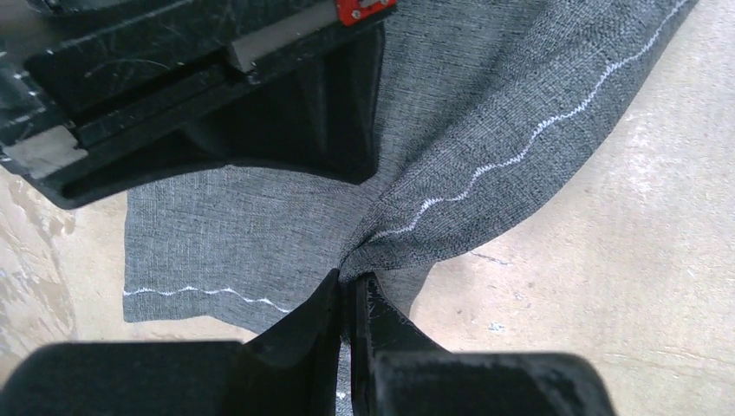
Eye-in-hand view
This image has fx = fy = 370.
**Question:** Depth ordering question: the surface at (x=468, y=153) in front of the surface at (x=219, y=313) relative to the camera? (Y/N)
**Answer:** Y

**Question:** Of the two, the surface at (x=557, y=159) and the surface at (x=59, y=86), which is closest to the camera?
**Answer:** surface at (x=59, y=86)

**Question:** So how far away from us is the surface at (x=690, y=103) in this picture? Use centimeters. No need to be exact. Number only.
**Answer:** 15

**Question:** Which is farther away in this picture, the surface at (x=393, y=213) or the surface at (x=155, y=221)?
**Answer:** surface at (x=155, y=221)

